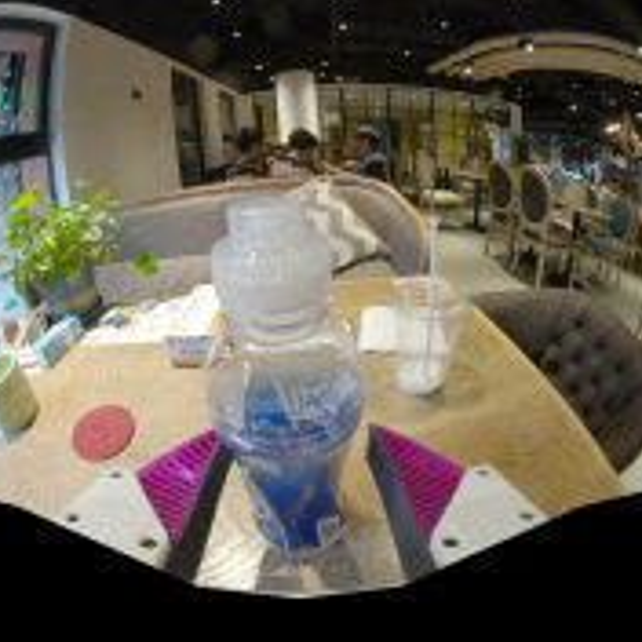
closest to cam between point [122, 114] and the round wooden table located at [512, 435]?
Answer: From the camera's viewpoint, the closer of point [122, 114] and the round wooden table located at [512, 435] is the round wooden table located at [512, 435].
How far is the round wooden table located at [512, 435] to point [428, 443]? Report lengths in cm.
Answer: The vector from the round wooden table located at [512, 435] to point [428, 443] has a length of 10.0 centimetres.
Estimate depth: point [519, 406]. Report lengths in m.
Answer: Seen from the camera, point [519, 406] lies at a depth of 0.315 metres.
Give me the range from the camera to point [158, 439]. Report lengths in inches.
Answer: Seen from the camera, point [158, 439] lies at a depth of 11.6 inches.
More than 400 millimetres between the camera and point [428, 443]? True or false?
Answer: False
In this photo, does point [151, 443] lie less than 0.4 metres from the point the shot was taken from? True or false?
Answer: True
